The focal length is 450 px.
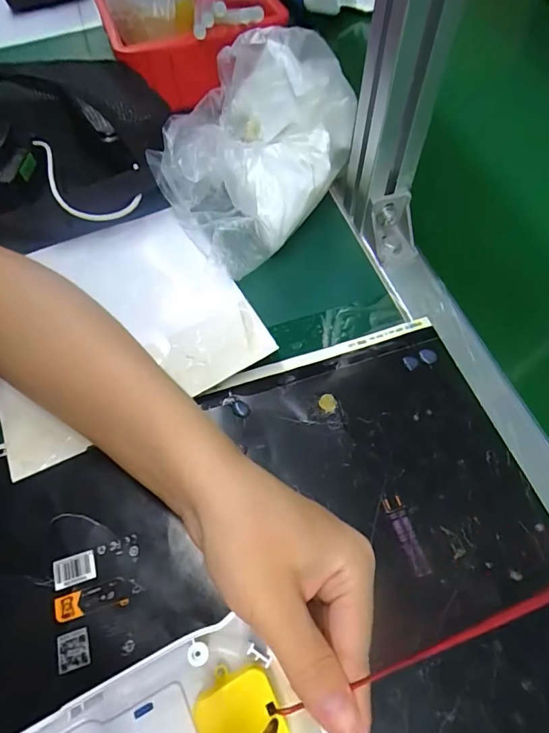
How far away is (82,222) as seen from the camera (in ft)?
1.27

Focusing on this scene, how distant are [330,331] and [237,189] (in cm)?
13.5

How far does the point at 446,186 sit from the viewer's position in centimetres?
49.9

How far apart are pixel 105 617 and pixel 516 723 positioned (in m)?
0.22

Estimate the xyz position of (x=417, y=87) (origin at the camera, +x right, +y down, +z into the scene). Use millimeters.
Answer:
(93, -181, 291)

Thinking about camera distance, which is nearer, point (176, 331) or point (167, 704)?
point (167, 704)

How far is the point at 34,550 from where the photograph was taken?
0.27 meters

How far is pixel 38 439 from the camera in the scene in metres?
0.31

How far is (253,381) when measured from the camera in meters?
0.33

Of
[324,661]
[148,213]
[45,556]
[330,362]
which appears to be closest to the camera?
[324,661]

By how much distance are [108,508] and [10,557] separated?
2.43 inches

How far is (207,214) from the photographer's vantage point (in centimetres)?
39.0

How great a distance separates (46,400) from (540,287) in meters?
0.69

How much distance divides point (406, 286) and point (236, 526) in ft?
0.82

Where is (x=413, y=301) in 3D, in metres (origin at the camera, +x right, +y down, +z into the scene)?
(0.112, -0.052, 0.360)

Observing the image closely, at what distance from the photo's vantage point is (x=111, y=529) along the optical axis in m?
0.28

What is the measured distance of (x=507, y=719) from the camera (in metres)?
0.23

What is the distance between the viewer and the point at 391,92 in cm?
28.8

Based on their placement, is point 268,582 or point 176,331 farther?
point 176,331

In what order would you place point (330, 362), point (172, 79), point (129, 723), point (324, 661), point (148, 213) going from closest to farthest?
point (324, 661), point (129, 723), point (330, 362), point (148, 213), point (172, 79)

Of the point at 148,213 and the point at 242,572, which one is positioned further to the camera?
the point at 148,213

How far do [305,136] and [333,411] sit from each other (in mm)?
231

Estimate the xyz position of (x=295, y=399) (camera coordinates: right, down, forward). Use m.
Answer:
(0.015, 0.023, 0.319)
